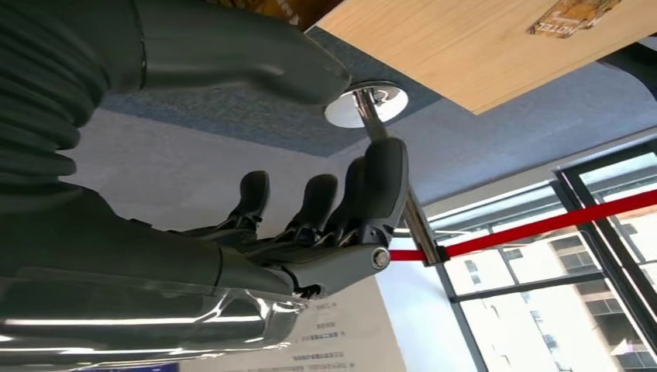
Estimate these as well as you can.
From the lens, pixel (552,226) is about 1113 mm away.
